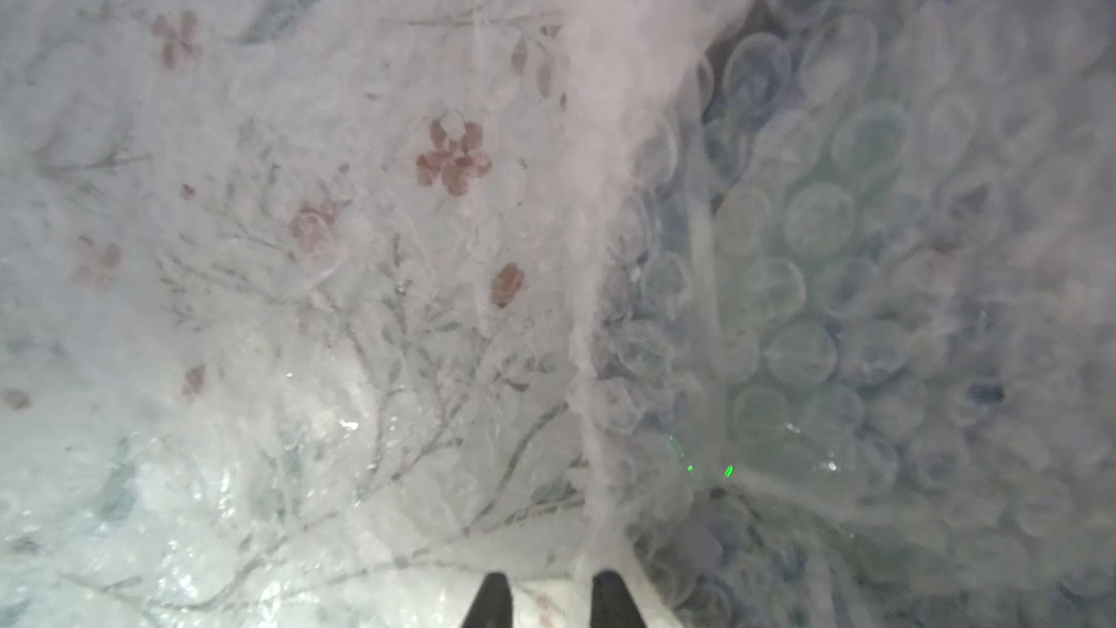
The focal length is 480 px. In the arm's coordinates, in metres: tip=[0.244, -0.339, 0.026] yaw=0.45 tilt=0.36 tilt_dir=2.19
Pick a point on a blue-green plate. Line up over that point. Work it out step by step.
Blue-green plate: at (904, 288)
Where the gripper would land: (570, 543)
Gap right in the image: about 0.065 m
Gap up in the image: about 0.058 m
Image right, in the arm's axes = (cos(yaw), sin(yaw)) = (cos(0.45), sin(0.45)) = (0.900, 0.435)
Image up, in the arm's axes = (-sin(yaw), cos(yaw)) = (-0.435, 0.900)
Move = gap right * image right + gap up * image up = 0.065 * (0.900, 0.435) + 0.058 * (-0.435, 0.900) = (0.033, 0.080) m
Goal = tip + move = (0.244, -0.339) + (0.033, 0.080) = (0.277, -0.259) m
Distance to move = sqrt(0.033^2 + 0.080^2) = 0.087 m
Lined up to begin with (within 0.02 m)? 0.087 >= 0.02, so no
